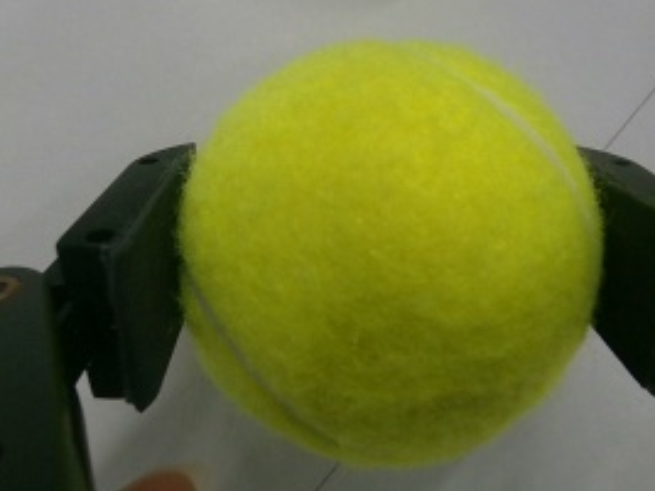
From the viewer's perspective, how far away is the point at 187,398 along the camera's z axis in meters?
0.11

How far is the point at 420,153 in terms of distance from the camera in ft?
0.24

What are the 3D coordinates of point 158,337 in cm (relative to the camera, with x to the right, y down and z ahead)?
(-2.7, 1.5, 8.6)

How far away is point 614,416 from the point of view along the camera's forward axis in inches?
4.88

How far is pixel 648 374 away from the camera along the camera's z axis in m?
0.08

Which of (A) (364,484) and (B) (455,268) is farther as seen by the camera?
(A) (364,484)

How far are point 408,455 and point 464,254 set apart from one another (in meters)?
0.03

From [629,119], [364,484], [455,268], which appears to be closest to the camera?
[455,268]

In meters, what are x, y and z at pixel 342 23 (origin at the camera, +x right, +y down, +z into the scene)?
(0.004, -0.060, 0.143)

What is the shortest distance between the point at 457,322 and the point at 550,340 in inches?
0.66

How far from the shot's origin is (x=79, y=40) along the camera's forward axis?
132 millimetres

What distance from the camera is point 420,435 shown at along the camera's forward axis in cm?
8.1

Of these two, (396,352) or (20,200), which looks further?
(20,200)

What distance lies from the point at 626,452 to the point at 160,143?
131 mm

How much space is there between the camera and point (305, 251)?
0.08 meters

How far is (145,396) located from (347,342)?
0.03 meters

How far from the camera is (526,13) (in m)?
0.15
